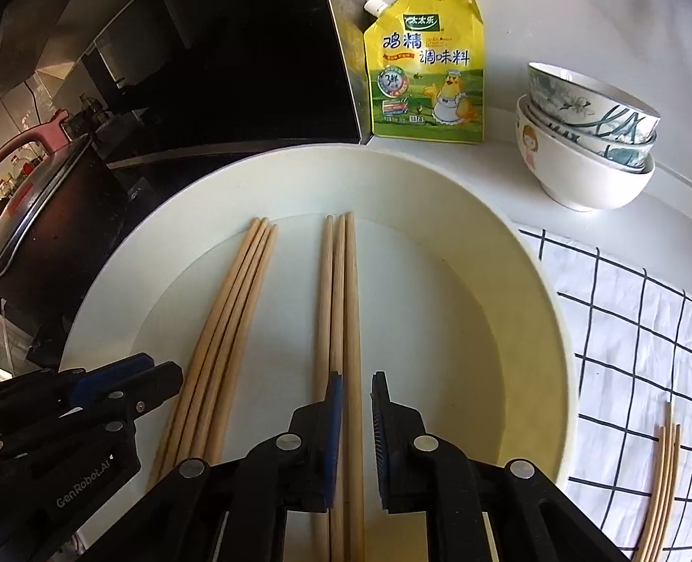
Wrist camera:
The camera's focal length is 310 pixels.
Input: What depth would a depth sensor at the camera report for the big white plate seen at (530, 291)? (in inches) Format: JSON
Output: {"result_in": 4.4}
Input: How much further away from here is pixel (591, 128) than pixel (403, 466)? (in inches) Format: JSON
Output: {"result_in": 2.9}
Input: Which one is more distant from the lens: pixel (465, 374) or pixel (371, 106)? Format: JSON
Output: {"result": "pixel (371, 106)"}
